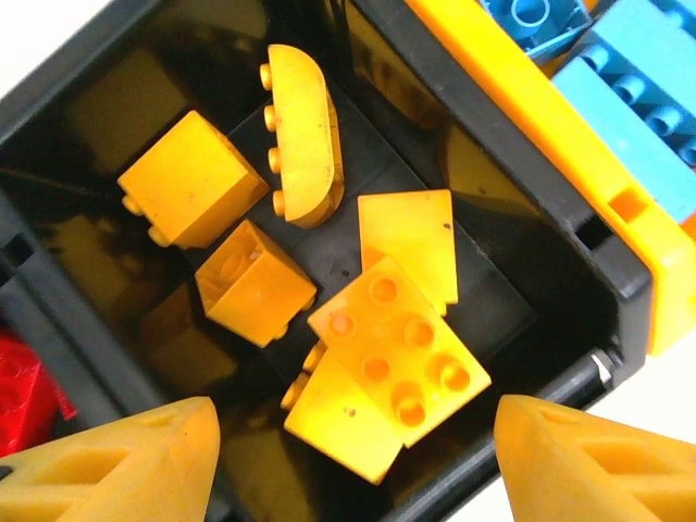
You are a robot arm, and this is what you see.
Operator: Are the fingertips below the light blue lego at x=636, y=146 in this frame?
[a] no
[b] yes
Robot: [b] yes
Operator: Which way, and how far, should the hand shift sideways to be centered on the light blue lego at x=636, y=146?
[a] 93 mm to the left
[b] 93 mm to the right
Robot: [b] 93 mm to the right
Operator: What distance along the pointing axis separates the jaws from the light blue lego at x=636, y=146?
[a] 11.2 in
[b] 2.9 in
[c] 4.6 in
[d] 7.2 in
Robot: [b] 2.9 in
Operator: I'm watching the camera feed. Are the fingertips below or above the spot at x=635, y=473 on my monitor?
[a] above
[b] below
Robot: [a] above
